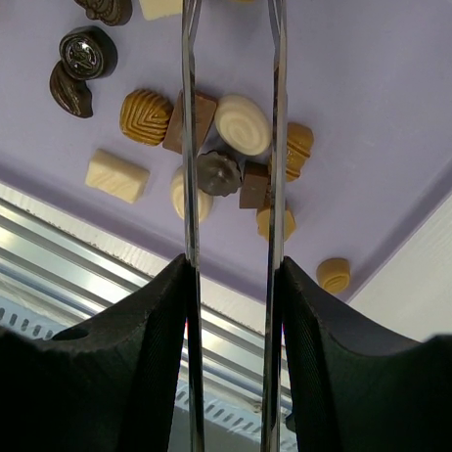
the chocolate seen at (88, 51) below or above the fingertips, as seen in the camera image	above
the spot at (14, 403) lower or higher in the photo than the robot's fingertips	lower
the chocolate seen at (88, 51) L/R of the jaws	left
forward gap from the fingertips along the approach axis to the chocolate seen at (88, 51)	0.111 metres
